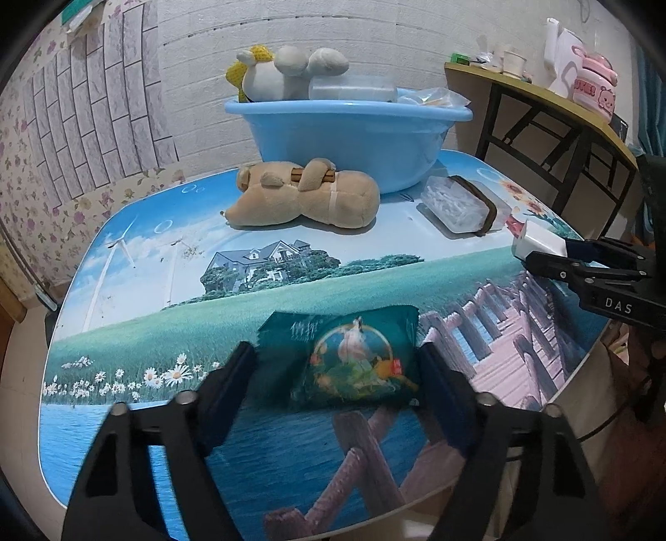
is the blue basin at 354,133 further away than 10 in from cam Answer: no
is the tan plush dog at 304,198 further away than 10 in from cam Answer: no
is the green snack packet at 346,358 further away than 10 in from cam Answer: no
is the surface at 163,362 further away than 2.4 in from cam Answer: yes
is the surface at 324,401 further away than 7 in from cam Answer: no
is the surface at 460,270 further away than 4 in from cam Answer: yes
